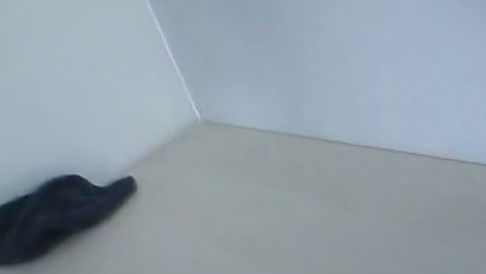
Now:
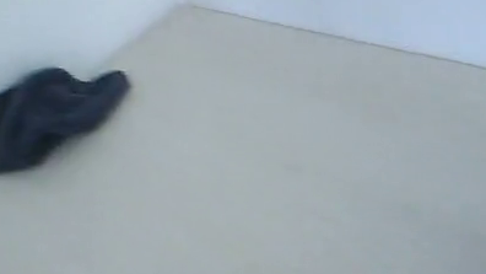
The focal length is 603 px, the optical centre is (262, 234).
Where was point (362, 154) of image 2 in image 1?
[318, 242]
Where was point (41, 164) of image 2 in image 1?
[44, 256]
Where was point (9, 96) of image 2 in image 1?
[27, 198]
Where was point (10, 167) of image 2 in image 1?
[20, 260]
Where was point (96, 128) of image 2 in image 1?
[99, 225]
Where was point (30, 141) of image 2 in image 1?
[37, 236]
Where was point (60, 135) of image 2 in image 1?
[67, 232]
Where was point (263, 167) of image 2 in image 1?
[229, 255]
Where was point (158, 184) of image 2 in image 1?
[137, 272]
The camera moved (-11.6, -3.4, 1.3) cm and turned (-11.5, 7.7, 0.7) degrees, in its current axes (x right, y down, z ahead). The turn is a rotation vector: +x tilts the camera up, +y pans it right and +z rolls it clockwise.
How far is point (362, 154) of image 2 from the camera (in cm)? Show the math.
Match in image 1: (318, 242)
Lens distortion: small
Without the rotation = (318, 242) rotated by (11.5, -7.7, -0.7) degrees = (236, 119)
Disparity in x = 236 − 362 = -126 px
Pixels from centre = 236 − 262 = -26 px
Depth = (focal length × move right − pixels from centre × move ahead) ÷ disparity = (603 × (-11.6) − (-26) × 1.3) ÷ (-126) = (-6994.8 − (-33.8)) ÷ (-126) = -6961 ÷ (-126) = 55.2 cm
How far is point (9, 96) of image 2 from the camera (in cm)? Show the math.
Match in image 1: (27, 198)
Lens distortion: small
Without the rotation = (27, 198) rotated by (11.5, -7.7, -0.7) degrees = (-84, 70)
Disparity in x = -84 − 9 = -93 px
Pixels from centre = -84 − 262 = -346 px
Depth = (focal length × move right − pixels from centre × move ahead) ÷ disparity = (603 × (-11.6) − (-346) × 1.3) ÷ (-93) = (-6994.8 − (-449.8)) ÷ (-93) = -6545 ÷ (-93) = 70.4 cm
